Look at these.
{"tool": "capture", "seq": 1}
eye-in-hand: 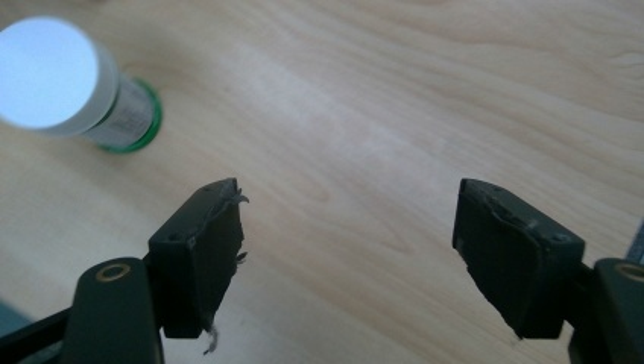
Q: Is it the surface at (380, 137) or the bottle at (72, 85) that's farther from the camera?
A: The surface at (380, 137)
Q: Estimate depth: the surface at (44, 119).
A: 11.4 centimetres
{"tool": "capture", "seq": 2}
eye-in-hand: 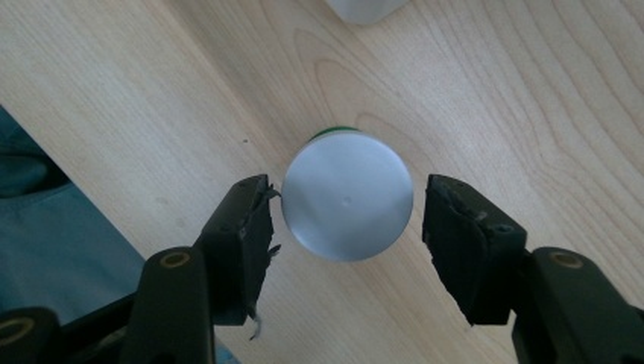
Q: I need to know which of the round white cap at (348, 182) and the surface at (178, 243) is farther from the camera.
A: The surface at (178, 243)
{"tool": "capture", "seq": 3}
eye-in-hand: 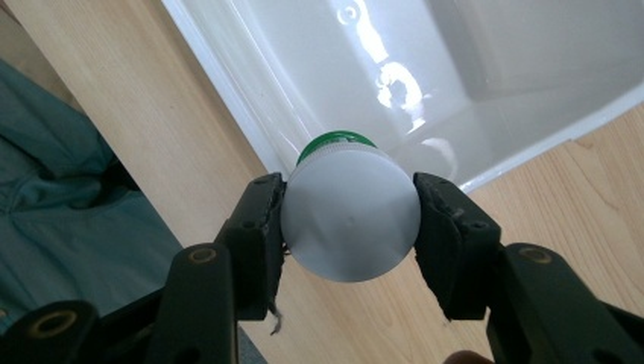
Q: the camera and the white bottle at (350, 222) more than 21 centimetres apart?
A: No
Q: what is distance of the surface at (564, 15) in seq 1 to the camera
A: 18.8 centimetres
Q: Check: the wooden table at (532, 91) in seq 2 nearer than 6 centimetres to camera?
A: No
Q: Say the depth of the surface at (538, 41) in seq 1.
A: 18.5 centimetres
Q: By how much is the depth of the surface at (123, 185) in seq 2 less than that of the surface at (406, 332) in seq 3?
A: 15.8 centimetres
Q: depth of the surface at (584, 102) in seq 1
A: 18.1 centimetres
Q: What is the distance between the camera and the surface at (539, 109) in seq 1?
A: 17.9 centimetres
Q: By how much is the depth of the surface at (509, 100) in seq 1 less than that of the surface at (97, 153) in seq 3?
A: 27.0 centimetres
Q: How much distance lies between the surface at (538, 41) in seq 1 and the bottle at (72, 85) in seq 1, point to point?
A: 22.6 centimetres
